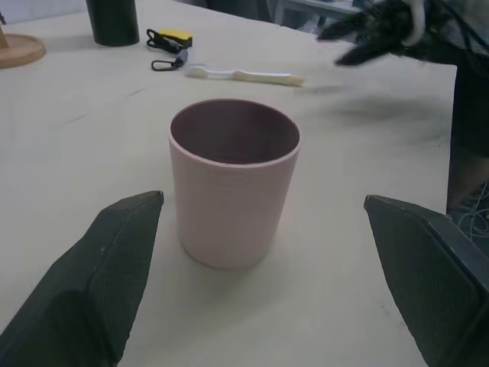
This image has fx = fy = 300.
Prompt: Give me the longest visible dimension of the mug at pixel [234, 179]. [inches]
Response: 4.5 inches

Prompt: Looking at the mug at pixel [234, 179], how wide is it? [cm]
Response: 7.0 centimeters

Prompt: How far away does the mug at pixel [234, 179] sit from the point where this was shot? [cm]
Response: 15.7 centimeters

